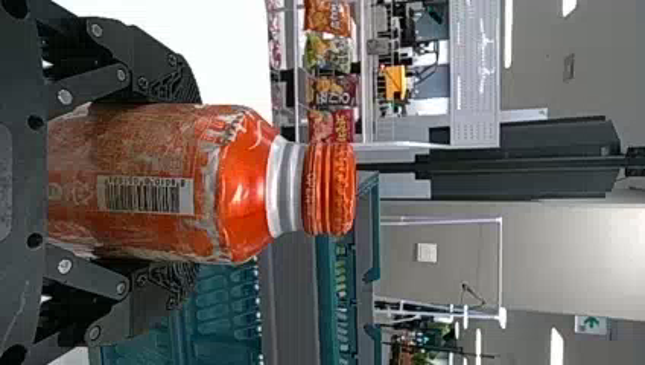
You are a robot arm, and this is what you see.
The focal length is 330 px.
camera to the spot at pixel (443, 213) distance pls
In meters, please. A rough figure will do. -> 2.17 meters
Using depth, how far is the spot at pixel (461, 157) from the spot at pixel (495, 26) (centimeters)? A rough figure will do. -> 55 centimeters
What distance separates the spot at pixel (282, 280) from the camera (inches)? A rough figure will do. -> 10 inches
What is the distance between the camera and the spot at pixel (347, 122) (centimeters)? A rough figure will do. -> 152 centimeters
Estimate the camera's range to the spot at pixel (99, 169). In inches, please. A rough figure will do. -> 5 inches
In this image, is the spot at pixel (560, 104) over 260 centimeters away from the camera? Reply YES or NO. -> YES
